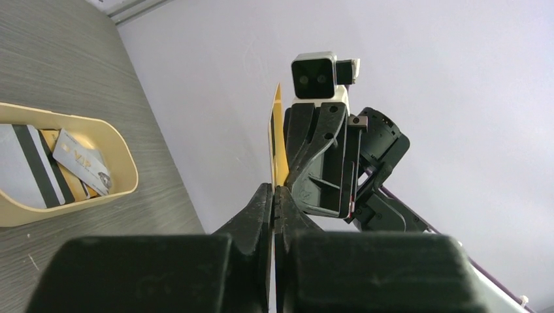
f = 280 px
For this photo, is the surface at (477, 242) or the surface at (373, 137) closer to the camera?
The surface at (373, 137).
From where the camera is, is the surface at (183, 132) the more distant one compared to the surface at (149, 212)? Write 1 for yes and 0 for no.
1
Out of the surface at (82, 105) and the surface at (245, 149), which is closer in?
The surface at (82, 105).
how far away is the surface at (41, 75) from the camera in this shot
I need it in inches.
13.9 inches.
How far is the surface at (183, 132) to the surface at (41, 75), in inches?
12.0 inches.
